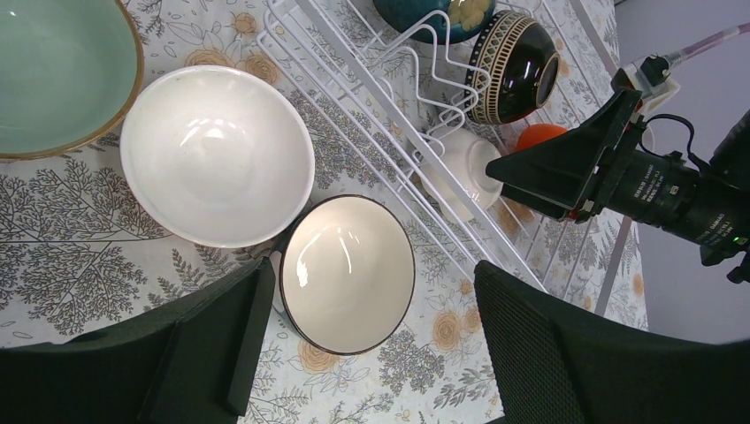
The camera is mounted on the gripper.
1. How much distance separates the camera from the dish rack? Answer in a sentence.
Along the camera's viewing axis, the dish rack is 13.6 inches out.
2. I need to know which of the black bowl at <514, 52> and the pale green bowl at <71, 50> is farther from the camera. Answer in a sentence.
Measured from the camera, the farther of the black bowl at <514, 52> and the pale green bowl at <71, 50> is the black bowl.
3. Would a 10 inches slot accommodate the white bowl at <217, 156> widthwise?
Yes
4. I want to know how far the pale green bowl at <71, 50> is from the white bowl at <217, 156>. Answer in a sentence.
The 3D distance between the pale green bowl at <71, 50> and the white bowl at <217, 156> comes to 4.1 inches.
